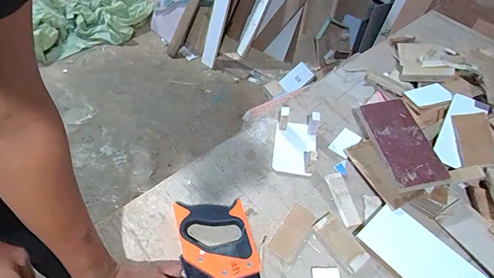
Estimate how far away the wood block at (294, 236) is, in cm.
54.3
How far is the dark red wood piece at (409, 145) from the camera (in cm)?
61.3
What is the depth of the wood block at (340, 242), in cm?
53.0
